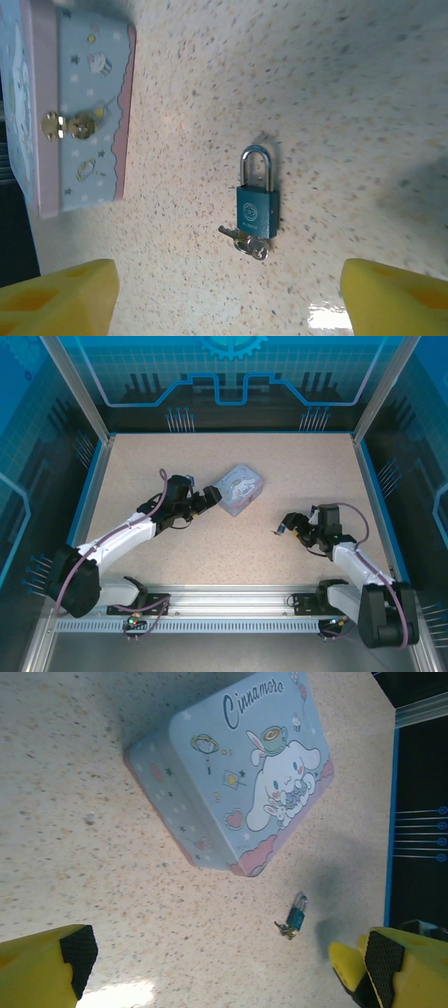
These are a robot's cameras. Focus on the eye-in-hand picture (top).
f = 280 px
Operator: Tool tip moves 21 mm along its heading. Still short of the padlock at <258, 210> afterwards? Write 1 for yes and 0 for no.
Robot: 1
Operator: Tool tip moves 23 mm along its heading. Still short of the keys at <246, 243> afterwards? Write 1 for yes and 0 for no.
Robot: 1
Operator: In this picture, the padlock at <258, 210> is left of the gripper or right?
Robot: Right for the padlock at <258, 210>.
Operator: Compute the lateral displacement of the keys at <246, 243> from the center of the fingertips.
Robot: Roughly 1.1 cm right for the keys at <246, 243>.
